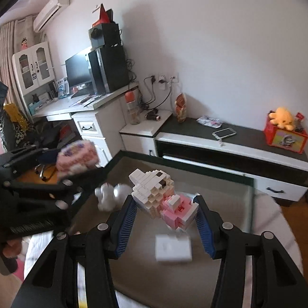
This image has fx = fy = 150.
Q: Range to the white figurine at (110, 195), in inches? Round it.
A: 9in
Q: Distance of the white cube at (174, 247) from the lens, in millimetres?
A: 170mm
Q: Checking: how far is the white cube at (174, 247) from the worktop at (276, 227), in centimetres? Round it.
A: 19cm
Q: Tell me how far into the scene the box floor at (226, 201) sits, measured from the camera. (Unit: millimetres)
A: 220mm
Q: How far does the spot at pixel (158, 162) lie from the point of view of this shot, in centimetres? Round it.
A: 28cm
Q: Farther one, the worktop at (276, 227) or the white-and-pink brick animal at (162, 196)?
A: the worktop
